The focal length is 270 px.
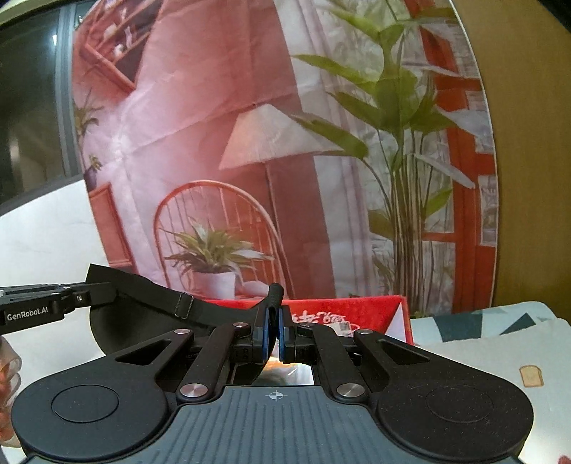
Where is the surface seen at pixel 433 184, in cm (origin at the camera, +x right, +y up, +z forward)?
(31.3, 12.8, 44.8)

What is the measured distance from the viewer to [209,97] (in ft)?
1.801

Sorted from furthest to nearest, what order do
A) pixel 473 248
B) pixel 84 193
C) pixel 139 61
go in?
pixel 84 193, pixel 139 61, pixel 473 248

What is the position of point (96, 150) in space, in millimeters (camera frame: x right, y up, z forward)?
(-627, 351, 743)

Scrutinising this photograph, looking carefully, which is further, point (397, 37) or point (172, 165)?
point (172, 165)

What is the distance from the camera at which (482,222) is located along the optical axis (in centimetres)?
42.8

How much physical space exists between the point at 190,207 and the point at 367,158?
1.507 feet

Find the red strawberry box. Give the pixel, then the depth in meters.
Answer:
(360,314), 0.327 meters

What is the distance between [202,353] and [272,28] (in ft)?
2.066

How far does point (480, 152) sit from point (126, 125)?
921 mm

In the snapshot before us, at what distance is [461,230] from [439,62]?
0.348 m

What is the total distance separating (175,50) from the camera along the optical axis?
1.719 feet

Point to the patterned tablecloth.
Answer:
[500, 343]

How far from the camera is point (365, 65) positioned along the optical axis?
16.23 inches

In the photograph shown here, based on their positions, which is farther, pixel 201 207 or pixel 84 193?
pixel 84 193

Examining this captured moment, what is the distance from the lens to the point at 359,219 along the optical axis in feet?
1.771

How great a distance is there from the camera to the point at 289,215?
593 millimetres

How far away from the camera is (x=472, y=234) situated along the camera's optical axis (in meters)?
0.446

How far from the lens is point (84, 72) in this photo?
0.653 m
